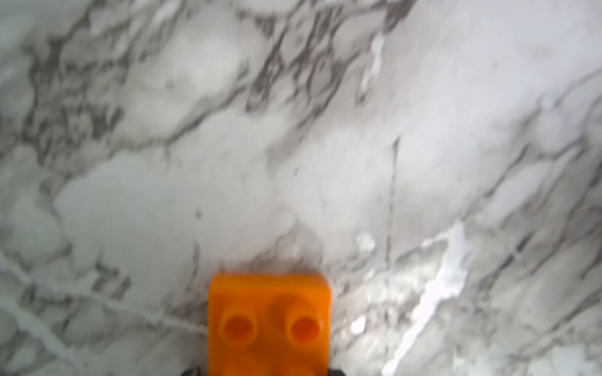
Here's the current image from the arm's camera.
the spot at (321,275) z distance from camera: 88 mm
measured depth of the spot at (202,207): 80 mm
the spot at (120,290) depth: 78 mm
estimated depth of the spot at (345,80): 82 mm
